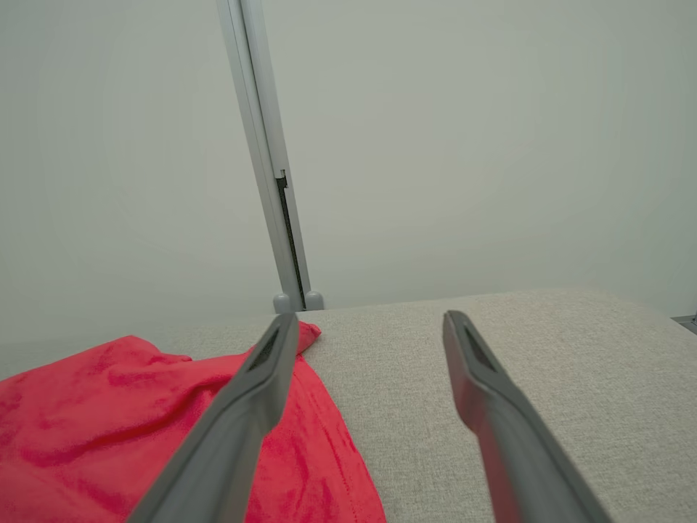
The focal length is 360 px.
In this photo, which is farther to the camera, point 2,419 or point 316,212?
point 316,212

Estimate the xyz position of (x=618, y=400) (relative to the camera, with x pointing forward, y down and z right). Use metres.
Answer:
(0.260, 0.108, 0.212)

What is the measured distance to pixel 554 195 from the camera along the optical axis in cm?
71.9

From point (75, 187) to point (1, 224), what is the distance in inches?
7.74

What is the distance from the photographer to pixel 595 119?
666mm

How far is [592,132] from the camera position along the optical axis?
675mm

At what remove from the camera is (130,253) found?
0.774m

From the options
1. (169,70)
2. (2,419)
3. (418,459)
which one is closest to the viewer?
(418,459)

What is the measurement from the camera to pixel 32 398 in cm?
28.8

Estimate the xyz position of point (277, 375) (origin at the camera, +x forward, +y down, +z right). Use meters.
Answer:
(0.080, 0.026, -0.016)

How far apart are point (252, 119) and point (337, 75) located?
0.171 m

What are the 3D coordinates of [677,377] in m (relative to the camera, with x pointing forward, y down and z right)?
(0.278, 0.097, 0.278)

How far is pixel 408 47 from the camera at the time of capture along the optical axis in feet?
2.066

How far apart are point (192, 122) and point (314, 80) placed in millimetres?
234

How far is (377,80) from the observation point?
65.0cm

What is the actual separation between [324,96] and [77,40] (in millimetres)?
423

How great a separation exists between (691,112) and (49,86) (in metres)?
1.184

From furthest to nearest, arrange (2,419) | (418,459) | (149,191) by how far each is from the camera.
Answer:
(149,191) → (2,419) → (418,459)

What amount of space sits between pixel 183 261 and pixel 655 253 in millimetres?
1041

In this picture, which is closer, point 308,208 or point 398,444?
point 398,444

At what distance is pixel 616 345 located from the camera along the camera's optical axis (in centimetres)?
32.7

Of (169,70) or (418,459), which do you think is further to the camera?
(169,70)

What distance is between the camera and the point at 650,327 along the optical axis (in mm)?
354
